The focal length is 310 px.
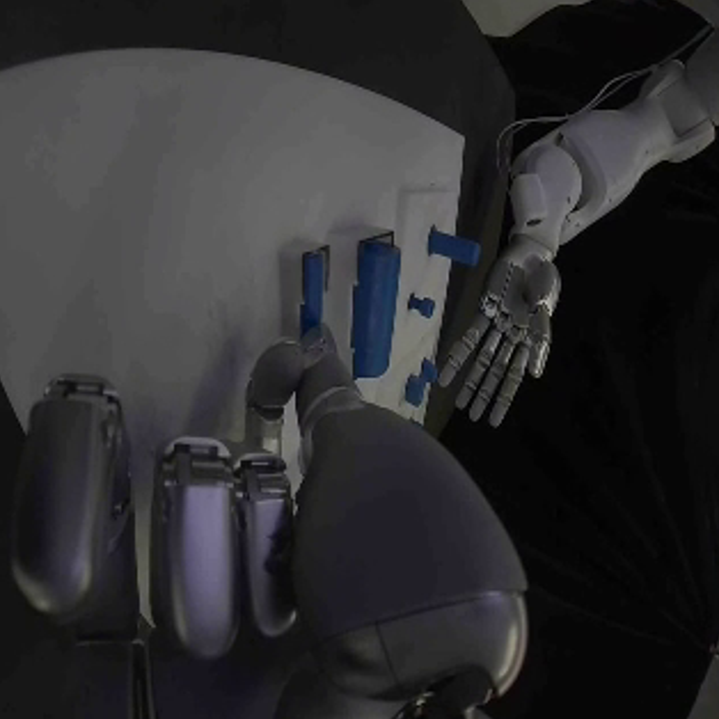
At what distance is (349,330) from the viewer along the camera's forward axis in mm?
209

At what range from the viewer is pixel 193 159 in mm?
102

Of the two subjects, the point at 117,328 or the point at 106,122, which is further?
the point at 117,328

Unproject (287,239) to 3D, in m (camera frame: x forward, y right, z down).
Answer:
(0.156, -0.036, -0.051)

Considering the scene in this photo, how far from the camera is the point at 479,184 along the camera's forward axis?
1.533 ft

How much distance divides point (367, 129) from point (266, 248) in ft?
0.35

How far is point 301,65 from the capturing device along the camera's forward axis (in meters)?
0.13

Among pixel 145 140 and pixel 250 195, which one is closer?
pixel 145 140

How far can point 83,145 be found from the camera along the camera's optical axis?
65 millimetres

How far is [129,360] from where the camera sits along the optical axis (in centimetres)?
9.7

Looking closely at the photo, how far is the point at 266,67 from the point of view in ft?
0.39

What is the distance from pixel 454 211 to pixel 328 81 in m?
0.26

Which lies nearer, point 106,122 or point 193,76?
point 106,122

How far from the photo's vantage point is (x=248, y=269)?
0.14m

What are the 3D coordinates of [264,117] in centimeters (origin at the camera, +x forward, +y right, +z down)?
(12.5, -4.0, -9.1)

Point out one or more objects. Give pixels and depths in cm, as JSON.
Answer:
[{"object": "narrow bar", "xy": [312, 289], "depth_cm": 15.4}]

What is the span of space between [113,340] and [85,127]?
2.46 inches

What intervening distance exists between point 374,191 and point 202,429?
0.17 m
